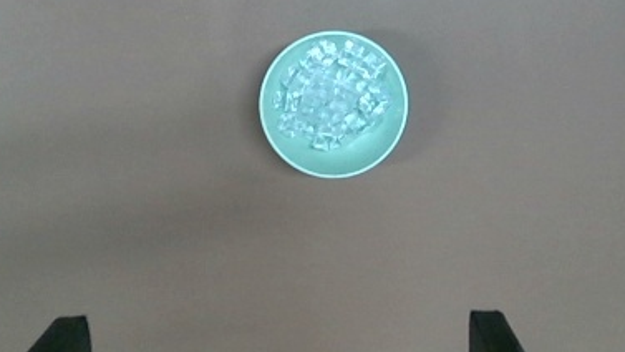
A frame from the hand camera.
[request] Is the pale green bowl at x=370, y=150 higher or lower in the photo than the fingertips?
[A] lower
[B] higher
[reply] [B]
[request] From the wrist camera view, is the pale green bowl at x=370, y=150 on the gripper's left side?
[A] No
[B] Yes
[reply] [A]
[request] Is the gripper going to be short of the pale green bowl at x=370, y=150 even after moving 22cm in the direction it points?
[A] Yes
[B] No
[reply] [A]
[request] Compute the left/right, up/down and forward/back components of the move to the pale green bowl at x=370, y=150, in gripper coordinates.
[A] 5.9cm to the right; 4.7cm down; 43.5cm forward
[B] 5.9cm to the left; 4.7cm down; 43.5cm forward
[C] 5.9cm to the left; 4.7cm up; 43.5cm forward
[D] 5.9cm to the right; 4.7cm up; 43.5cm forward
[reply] [A]
